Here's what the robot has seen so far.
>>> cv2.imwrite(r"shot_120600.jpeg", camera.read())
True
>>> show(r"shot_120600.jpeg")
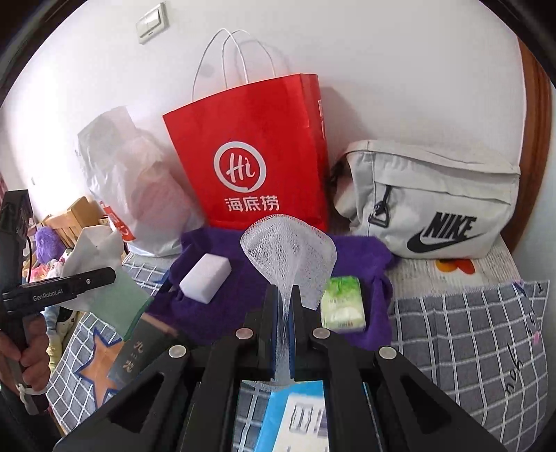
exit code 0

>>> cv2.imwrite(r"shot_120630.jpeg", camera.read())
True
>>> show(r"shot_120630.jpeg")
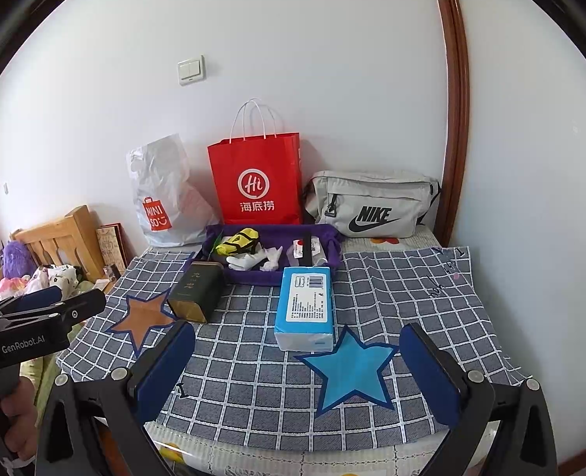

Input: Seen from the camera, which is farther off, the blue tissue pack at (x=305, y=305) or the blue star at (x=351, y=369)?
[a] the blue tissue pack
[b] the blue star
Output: [a] the blue tissue pack
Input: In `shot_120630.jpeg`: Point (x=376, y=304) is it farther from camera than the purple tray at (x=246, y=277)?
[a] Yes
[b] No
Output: [b] No
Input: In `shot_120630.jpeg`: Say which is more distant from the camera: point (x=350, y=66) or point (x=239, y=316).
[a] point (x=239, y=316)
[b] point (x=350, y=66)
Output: [b] point (x=350, y=66)
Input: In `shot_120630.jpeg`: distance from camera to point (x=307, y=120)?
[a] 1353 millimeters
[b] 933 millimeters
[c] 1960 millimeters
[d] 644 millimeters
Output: [d] 644 millimeters
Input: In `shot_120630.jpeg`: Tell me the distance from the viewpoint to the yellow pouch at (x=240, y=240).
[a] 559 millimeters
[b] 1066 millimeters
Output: [a] 559 millimeters
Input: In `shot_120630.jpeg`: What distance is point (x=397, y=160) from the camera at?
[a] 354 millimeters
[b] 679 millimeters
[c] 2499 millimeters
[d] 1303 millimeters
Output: [b] 679 millimeters
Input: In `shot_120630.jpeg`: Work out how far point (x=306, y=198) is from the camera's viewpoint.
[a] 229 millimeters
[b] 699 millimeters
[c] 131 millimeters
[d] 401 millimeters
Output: [b] 699 millimeters
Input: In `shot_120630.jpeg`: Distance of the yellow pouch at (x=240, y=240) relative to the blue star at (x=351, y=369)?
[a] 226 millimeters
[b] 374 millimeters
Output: [b] 374 millimeters
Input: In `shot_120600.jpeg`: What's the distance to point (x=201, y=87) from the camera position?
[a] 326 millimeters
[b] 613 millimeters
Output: [a] 326 millimeters
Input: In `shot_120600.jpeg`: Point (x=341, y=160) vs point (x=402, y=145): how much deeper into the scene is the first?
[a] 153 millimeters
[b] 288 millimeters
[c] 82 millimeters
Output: [c] 82 millimeters
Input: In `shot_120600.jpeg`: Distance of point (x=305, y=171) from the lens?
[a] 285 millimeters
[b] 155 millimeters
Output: [a] 285 millimeters
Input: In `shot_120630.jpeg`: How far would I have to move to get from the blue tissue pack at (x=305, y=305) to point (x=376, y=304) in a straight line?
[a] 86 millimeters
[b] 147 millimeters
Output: [b] 147 millimeters
